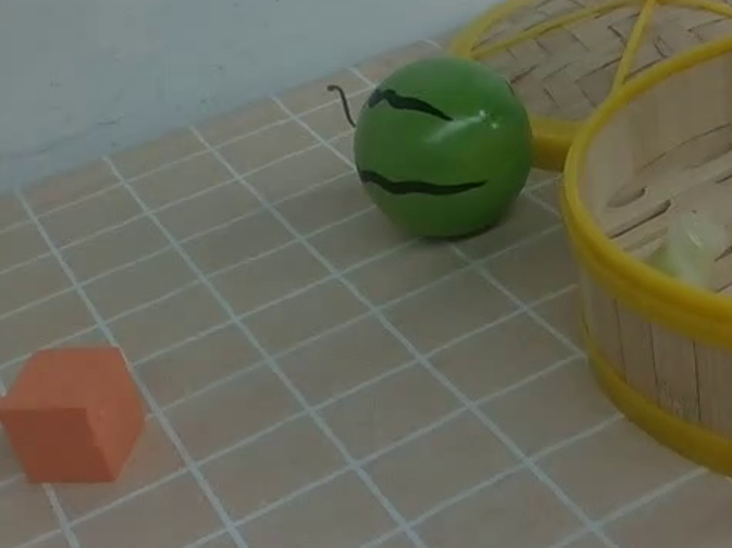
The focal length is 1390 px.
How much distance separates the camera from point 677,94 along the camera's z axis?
548 millimetres

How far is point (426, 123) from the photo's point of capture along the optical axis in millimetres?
561

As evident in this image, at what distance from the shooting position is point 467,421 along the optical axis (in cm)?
49.6

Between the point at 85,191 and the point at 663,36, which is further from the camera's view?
the point at 85,191

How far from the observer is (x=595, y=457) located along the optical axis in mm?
466

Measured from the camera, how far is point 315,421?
514 mm

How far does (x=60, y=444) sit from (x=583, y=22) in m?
0.332

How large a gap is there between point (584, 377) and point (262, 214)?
0.689 ft

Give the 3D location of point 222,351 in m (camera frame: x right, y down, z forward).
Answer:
(-0.058, 0.032, 0.565)

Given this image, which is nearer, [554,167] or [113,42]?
[554,167]

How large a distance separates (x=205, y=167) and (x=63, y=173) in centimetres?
8.3

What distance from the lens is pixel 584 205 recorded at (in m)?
0.486

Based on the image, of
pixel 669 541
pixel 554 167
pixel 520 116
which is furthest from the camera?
pixel 554 167

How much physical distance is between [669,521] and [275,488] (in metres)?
0.137

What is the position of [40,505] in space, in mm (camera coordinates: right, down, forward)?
(-117, 83, 505)

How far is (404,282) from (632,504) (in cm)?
16.7

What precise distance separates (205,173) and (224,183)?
0.061 feet

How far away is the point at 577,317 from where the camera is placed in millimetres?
534

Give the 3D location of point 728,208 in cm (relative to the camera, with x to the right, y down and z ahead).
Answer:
(13.5, -2.5, 51.8)

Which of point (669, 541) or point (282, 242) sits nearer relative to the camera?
point (669, 541)

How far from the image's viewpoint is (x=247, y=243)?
0.633m

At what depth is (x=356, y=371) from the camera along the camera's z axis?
0.534 m

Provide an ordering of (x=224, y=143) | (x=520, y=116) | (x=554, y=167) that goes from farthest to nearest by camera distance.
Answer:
(x=224, y=143), (x=554, y=167), (x=520, y=116)
